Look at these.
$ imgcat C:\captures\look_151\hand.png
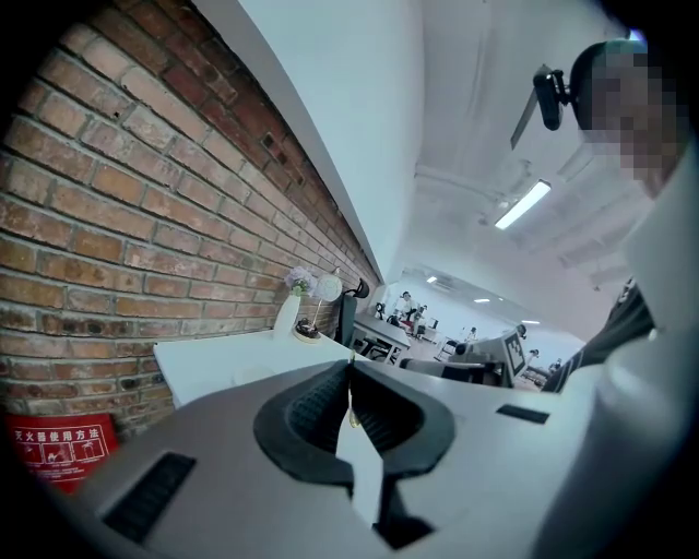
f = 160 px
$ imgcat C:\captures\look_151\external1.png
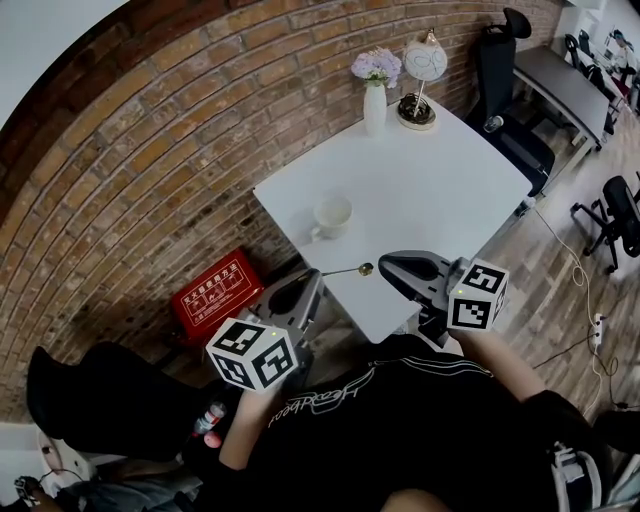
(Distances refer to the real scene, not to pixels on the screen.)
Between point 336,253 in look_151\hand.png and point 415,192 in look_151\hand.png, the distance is 2.56 metres.
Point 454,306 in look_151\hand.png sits 4.41 metres from the camera.
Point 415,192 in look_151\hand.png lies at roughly 2.74 metres from the camera.
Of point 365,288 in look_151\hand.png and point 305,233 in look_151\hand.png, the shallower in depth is point 305,233 in look_151\hand.png.
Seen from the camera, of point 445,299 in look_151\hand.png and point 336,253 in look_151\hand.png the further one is point 445,299 in look_151\hand.png.
